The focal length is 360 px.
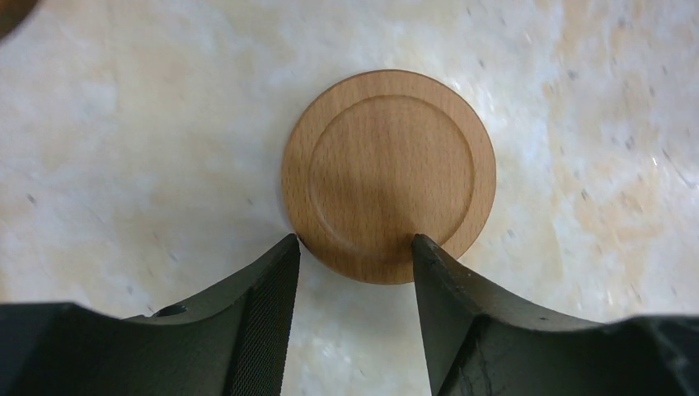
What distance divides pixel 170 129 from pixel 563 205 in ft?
0.574

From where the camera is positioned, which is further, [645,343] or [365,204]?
[365,204]

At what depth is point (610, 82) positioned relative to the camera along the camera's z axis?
154mm

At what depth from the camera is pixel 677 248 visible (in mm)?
165

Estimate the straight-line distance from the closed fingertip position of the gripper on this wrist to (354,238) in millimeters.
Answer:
5

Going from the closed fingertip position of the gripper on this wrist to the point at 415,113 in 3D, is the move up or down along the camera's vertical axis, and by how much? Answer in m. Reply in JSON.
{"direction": "up", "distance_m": 0.054}

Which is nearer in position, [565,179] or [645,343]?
[645,343]

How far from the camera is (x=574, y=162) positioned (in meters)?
0.158

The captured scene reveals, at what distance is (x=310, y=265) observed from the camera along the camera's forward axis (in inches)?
6.22

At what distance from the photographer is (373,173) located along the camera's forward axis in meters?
0.149

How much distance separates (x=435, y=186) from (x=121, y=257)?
0.457 feet

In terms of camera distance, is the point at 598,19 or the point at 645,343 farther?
the point at 598,19

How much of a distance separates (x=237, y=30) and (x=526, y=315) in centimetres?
14.3

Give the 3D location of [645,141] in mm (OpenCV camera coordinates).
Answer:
(130, -25, 158)

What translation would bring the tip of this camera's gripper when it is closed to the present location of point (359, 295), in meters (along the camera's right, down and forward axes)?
(0.002, 0.025, 0.012)

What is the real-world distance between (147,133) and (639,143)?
8.45 inches

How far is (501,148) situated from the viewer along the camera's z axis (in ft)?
0.510

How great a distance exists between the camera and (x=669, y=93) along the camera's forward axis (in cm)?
15.6

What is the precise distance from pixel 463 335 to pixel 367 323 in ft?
0.300

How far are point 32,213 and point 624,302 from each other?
0.883 feet

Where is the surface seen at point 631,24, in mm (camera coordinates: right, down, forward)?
(119, -75, 151)

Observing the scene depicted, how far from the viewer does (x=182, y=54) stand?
144mm

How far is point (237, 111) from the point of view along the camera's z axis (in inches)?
5.83

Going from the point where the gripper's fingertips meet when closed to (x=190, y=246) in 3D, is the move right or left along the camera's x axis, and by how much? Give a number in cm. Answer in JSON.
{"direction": "left", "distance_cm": 7.2}

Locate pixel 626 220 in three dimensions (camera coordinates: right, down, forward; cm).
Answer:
(12.5, 1.0, 16.2)
